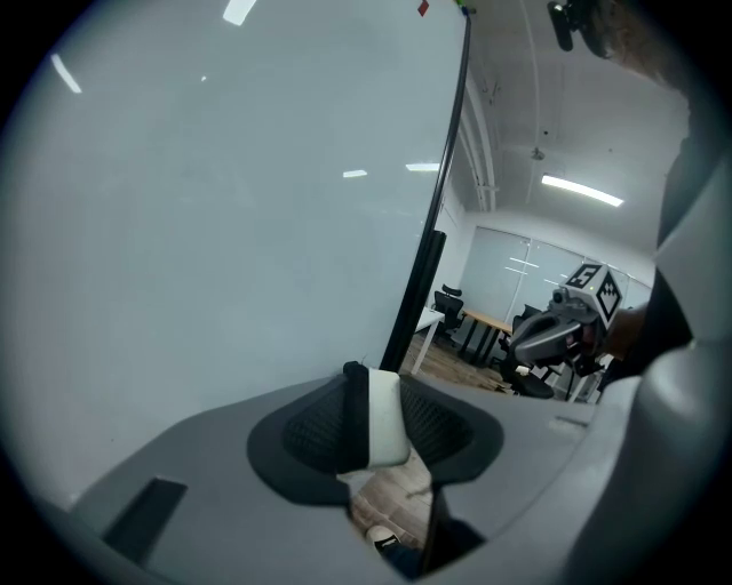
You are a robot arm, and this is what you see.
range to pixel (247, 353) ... 7.3cm
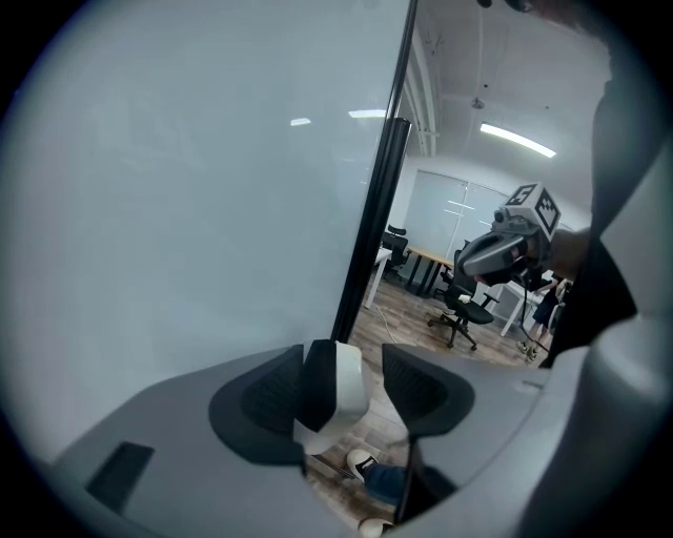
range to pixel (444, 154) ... 247.0cm
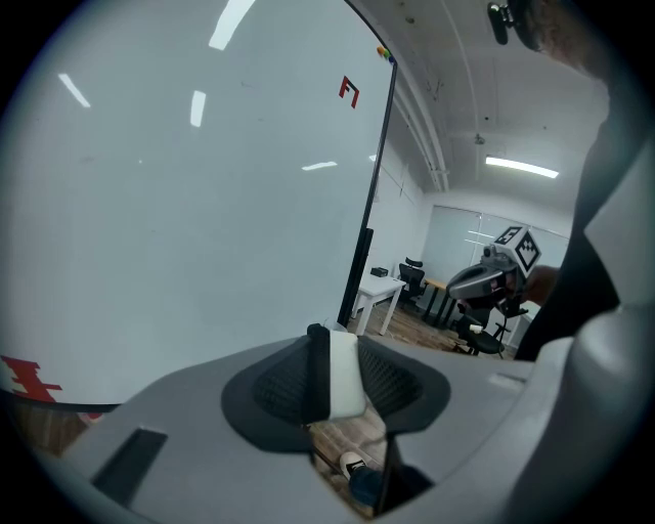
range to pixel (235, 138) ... 13.0cm
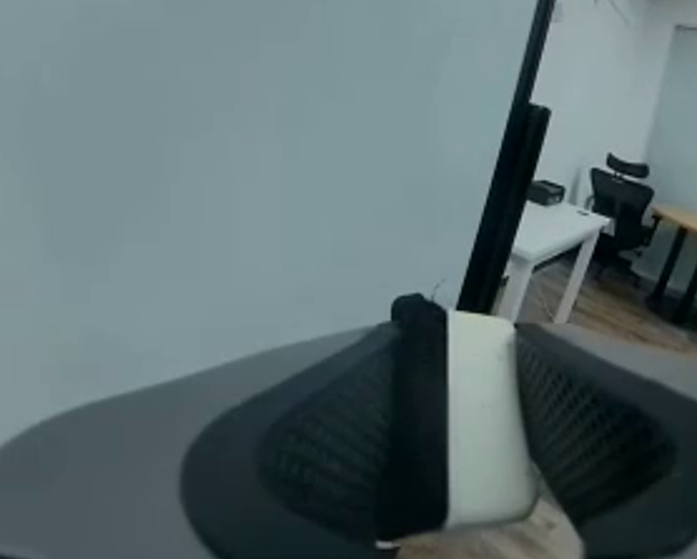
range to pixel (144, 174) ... 12.2cm
